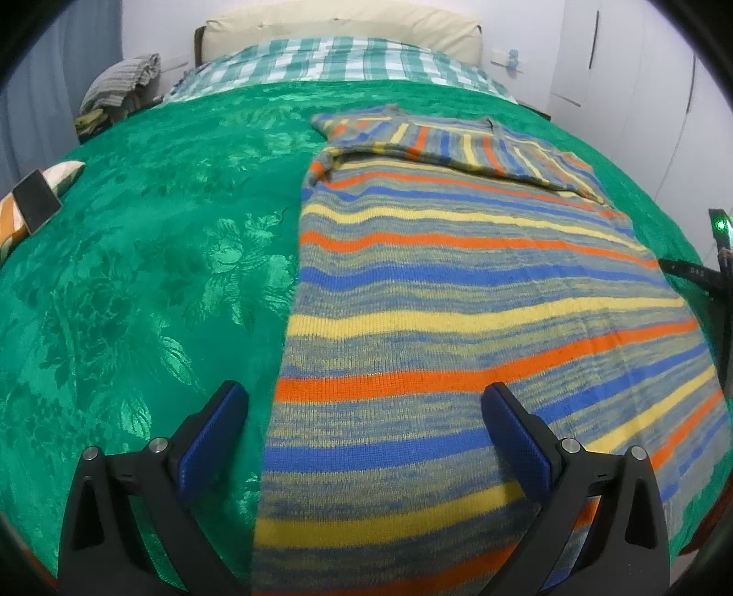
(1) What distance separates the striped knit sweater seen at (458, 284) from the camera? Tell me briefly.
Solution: Looks like 135 millimetres.
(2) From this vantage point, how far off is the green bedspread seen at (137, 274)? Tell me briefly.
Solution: 132 millimetres or so.
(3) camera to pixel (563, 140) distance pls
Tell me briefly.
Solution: That's 472 millimetres.
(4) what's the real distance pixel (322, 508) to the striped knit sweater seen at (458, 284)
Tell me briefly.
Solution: I get 114 millimetres.
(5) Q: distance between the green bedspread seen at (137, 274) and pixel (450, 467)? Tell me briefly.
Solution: Close to 188 millimetres.
